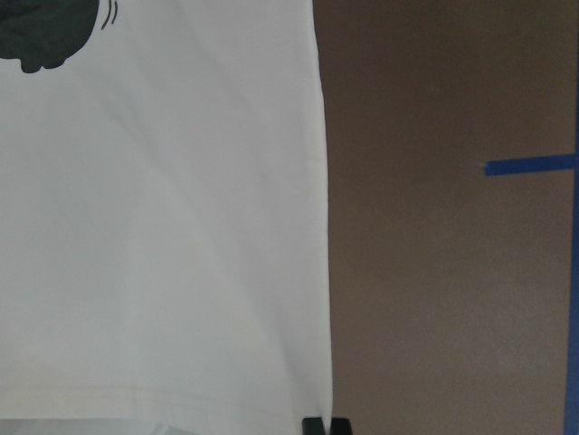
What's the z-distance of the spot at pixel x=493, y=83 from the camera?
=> Around 26.9 cm.
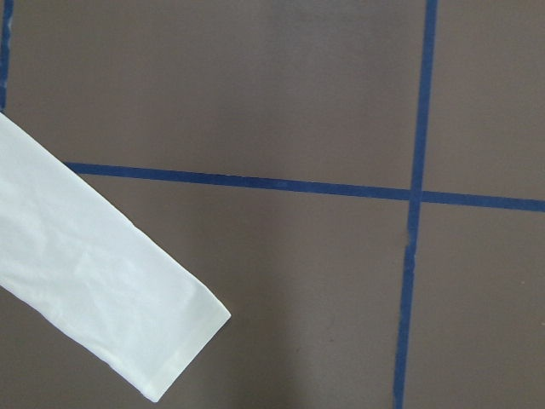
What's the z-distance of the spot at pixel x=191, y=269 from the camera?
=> Around 37.2 cm.
